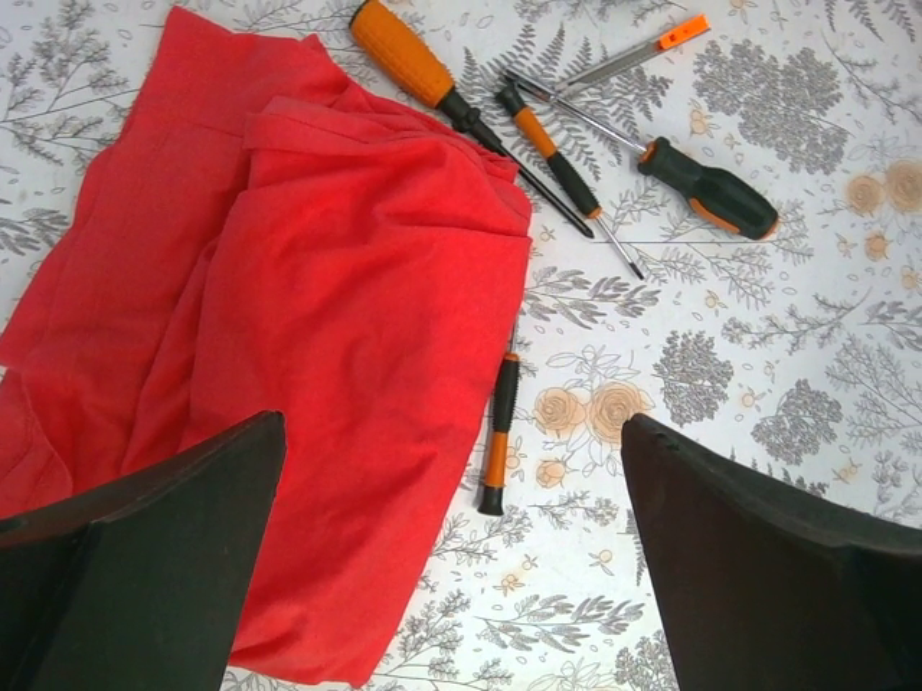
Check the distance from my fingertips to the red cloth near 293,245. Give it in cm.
16.4
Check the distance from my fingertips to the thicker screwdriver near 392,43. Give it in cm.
24.5
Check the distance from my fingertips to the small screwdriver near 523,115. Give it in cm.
24.7
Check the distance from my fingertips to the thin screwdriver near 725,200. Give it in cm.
27.7
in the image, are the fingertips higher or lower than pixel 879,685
higher
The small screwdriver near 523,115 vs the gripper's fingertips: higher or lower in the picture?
higher
